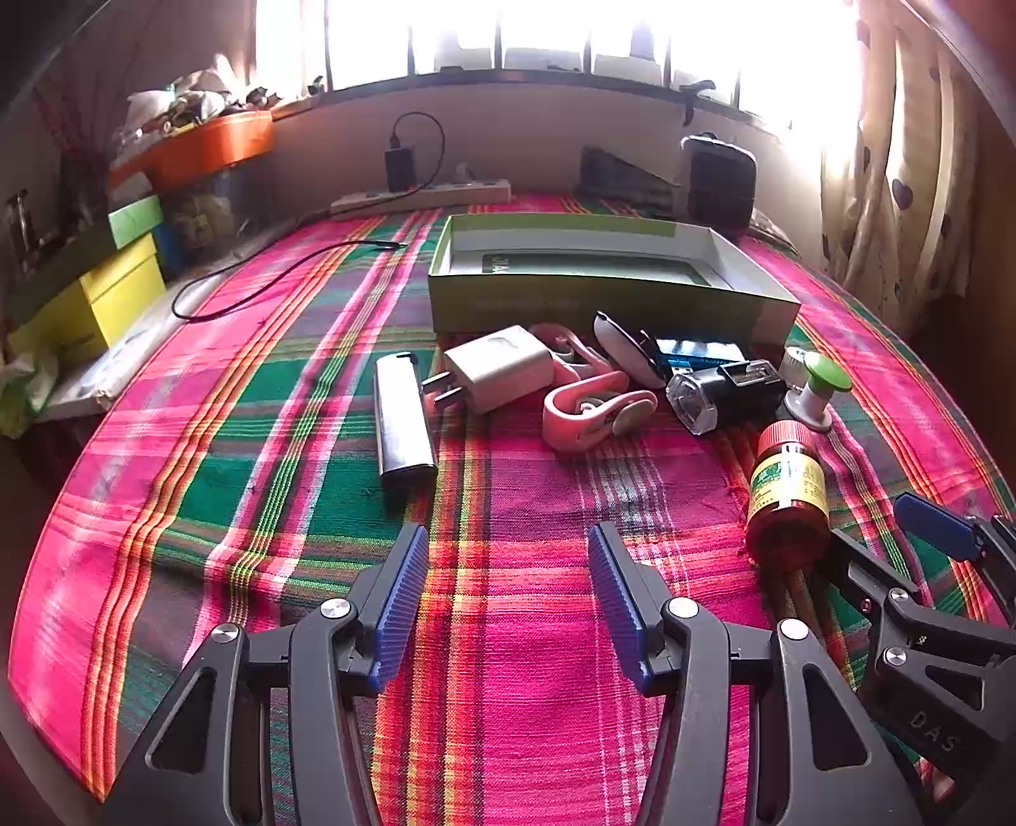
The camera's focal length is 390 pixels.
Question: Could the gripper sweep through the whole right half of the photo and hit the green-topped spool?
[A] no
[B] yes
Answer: B

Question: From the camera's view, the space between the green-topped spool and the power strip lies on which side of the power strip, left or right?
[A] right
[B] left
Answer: A

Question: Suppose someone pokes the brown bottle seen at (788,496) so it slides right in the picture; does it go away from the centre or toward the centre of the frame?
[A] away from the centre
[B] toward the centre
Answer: A

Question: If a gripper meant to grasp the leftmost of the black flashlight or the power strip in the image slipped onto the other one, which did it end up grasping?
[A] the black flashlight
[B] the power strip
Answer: A

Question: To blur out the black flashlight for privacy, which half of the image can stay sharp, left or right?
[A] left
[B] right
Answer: A

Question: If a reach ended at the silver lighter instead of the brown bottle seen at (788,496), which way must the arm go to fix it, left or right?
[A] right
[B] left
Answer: A

